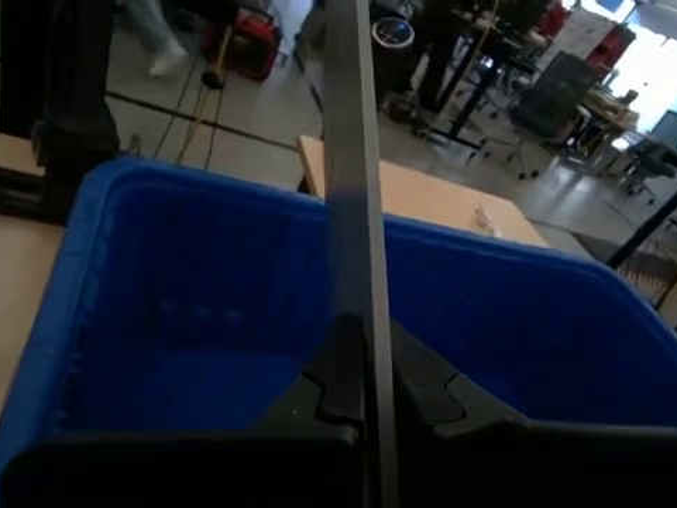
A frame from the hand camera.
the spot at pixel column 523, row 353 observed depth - 59 centimetres
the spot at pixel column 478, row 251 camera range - 48 centimetres
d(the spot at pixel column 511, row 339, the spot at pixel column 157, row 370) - 42 centimetres
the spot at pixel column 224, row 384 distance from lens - 44 centimetres
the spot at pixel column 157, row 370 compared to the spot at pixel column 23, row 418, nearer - The spot at pixel column 23, row 418
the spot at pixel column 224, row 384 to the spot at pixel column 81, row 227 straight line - 23 centimetres
